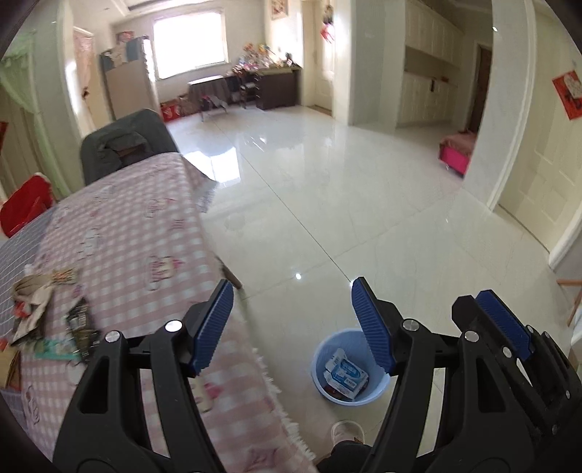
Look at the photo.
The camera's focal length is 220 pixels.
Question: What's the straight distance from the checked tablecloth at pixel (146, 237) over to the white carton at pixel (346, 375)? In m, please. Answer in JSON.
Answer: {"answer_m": 0.752}

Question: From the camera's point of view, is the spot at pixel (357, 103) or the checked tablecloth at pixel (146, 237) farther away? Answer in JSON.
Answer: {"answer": "spot at pixel (357, 103)"}

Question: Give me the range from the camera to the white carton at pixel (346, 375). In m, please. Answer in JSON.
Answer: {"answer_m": 0.648}

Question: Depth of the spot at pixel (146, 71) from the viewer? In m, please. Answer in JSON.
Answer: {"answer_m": 2.247}

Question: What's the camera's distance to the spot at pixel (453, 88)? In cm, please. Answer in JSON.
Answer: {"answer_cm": 289.1}

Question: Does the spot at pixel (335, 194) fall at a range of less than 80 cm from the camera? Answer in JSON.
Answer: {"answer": false}

